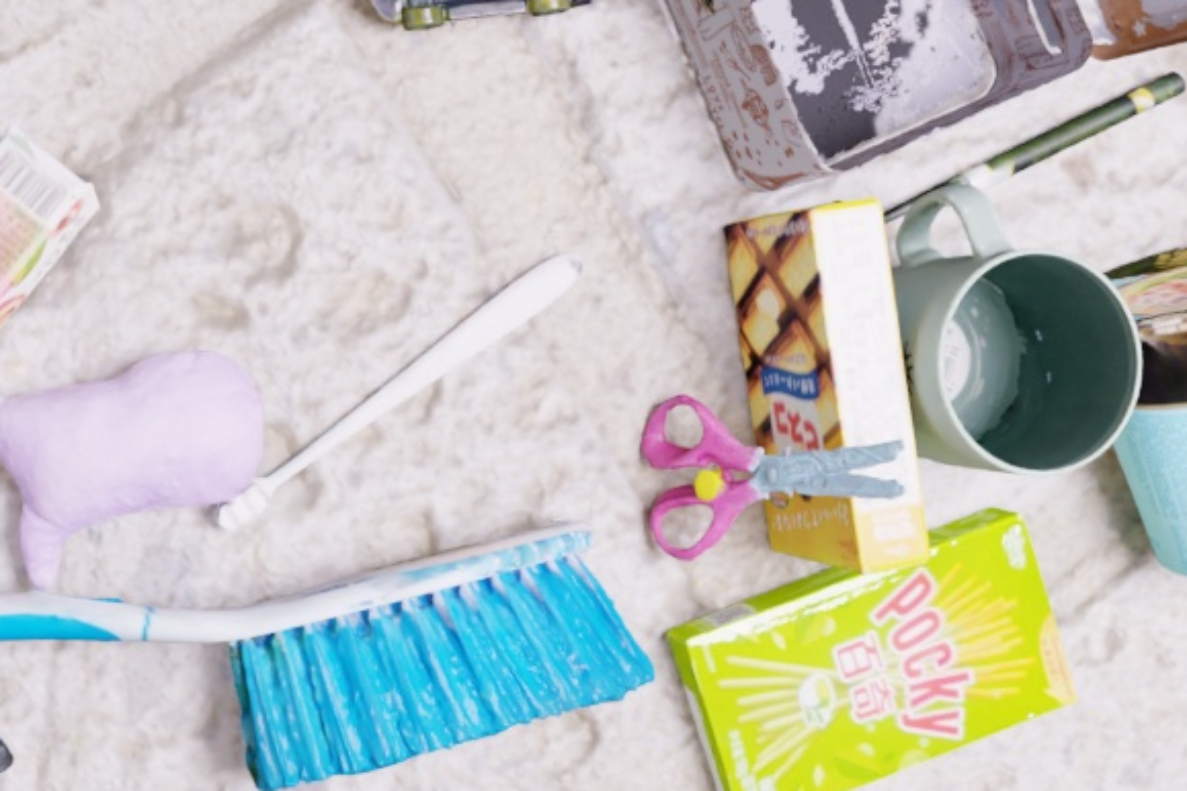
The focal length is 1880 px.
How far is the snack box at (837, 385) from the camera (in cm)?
73.7
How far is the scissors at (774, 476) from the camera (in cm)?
71.7
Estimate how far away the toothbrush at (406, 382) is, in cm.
74.2
